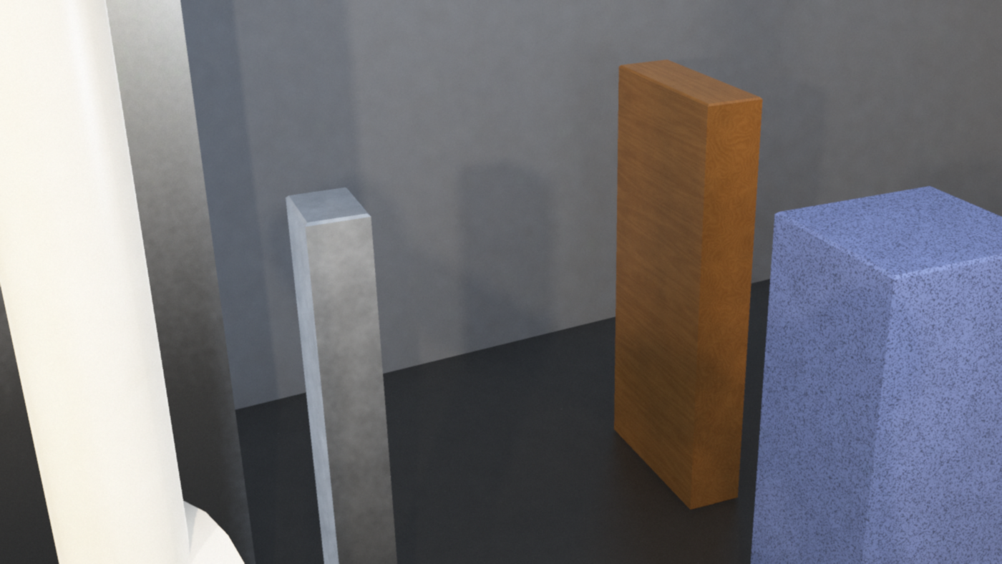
### Camera-to-surface at (490, 141) range? Reply in plain English.
It's about 319 cm away.

### For this image, is the camera closer to the surface at (124, 60) or not, when compared with the surface at (298, 394)? (yes/no)
Yes.

### How far into the scene is the surface at (100, 278), counting from the camera? Reply in plain English.
55 cm.

### I'd like the distance from the camera to the surface at (545, 501). Reply in plain English.
It's about 269 cm away.

